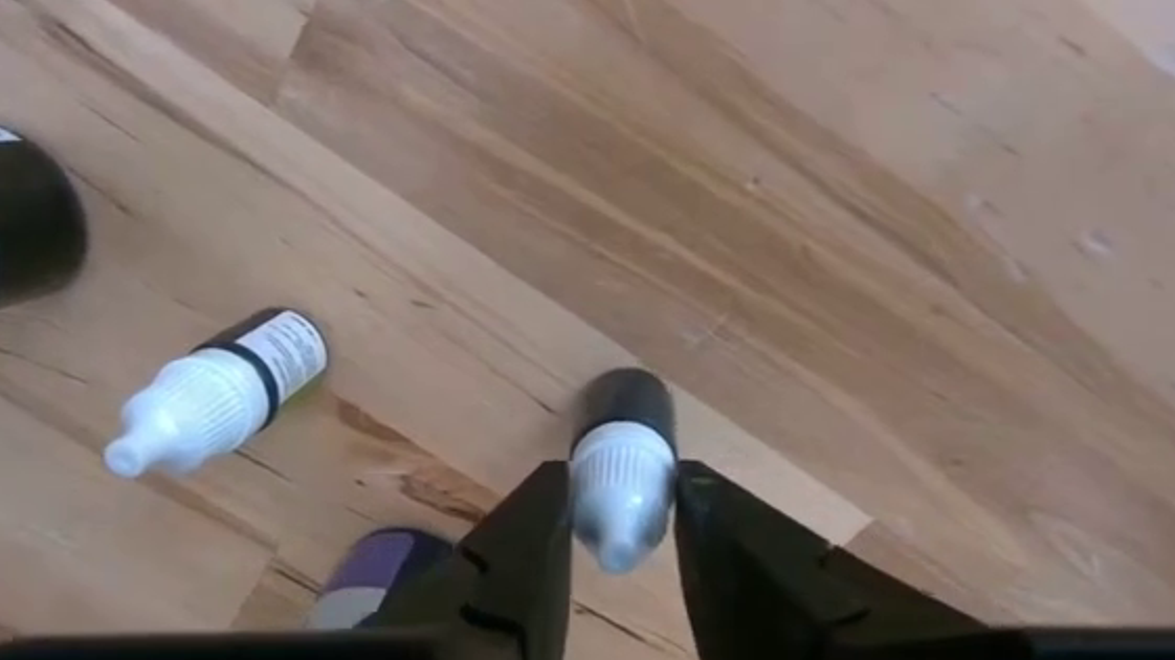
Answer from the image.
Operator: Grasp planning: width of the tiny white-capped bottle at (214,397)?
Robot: Around 1.7 centimeters across.
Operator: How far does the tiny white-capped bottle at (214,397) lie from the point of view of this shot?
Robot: That's 10.9 centimeters.
